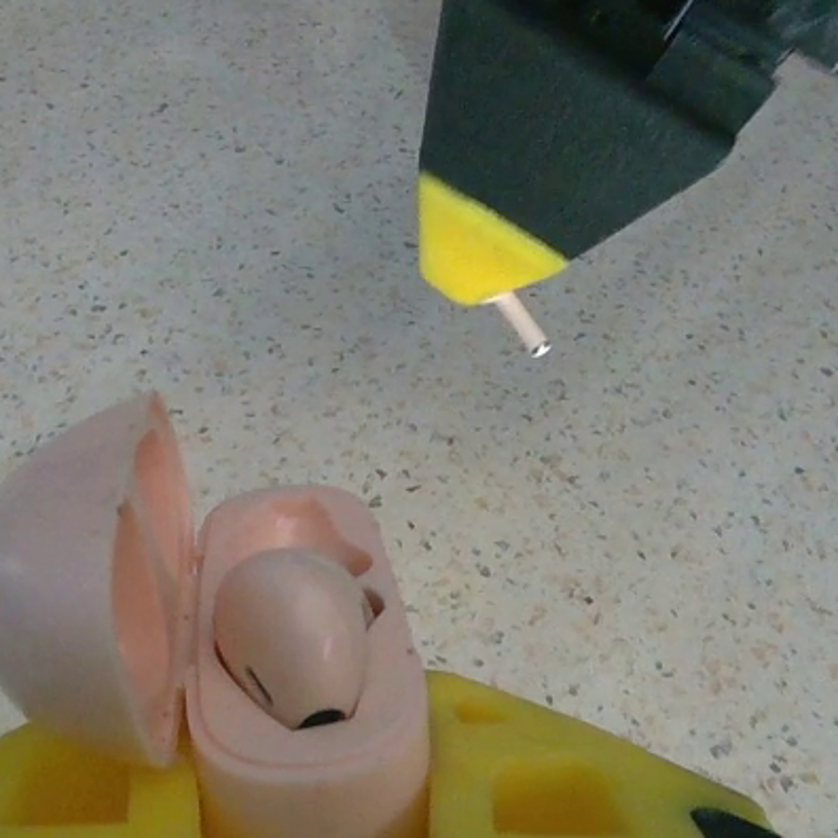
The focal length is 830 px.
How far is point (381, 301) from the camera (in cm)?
27.9
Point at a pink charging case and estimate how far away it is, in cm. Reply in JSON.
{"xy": [92, 583], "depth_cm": 5.8}
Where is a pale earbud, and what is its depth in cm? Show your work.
Position in the image: (290, 610)
Opposite edges: (293, 549), (293, 729)
Apparent size = 729 - 549 = 180 px
True size ~ 1.4 cm
Depth = focal length * true size / apparent size = 830 * 1.4 / 180 = 6.5 cm
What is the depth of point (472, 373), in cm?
26.0
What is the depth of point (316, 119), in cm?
34.6
